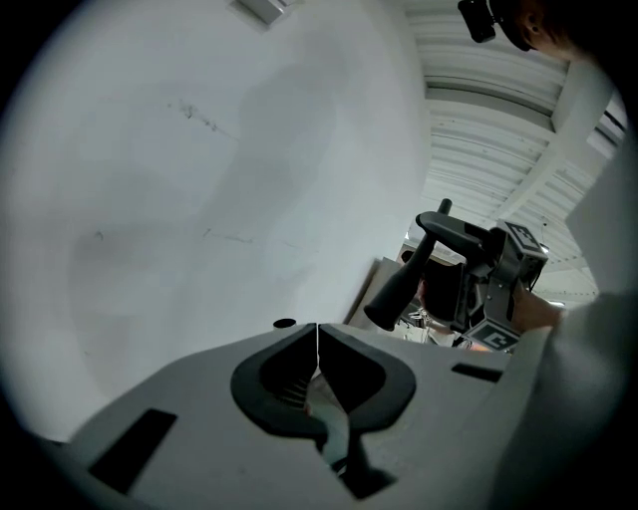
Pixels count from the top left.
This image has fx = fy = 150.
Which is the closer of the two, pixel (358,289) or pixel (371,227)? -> Pixel (371,227).
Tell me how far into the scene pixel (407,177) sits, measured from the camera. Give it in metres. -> Roughly 0.891 metres.
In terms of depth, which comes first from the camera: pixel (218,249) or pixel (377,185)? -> Pixel (218,249).
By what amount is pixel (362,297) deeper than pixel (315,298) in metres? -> Roughly 0.550 metres.
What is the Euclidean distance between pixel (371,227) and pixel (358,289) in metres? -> Roughly 0.431 metres.
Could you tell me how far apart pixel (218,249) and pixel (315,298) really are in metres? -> Roughly 0.401 metres.
